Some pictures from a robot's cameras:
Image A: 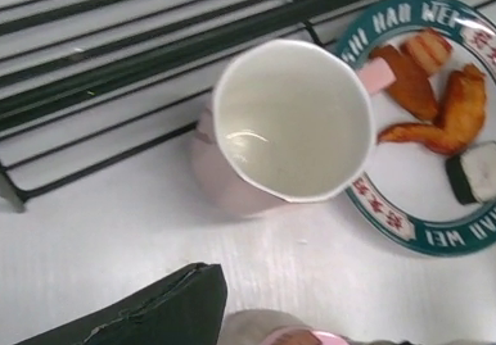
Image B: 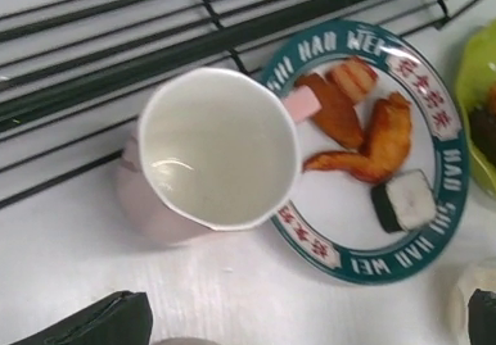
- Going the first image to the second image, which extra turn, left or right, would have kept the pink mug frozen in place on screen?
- Left.
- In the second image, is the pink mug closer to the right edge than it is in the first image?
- No.
